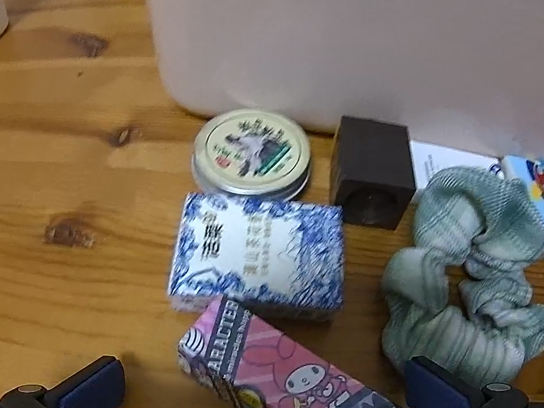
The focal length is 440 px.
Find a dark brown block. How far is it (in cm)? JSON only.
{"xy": [374, 172], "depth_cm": 17.4}
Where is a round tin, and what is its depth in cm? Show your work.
Location: (250, 154)
Edges: (193, 148), (309, 158)
Apparent size = √((309 - 193)² + (158 - 148)²) = 116 px
Real size ≈ 5.2 cm
Depth = focal length × real size / apparent size = 440 × 5.2 / 116 = 19.7 cm
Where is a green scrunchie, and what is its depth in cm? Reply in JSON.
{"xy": [465, 277], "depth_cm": 18.5}
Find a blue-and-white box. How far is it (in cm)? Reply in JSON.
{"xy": [258, 253], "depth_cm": 16.1}
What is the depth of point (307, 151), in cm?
19.1
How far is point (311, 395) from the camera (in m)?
0.133
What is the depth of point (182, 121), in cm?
22.8
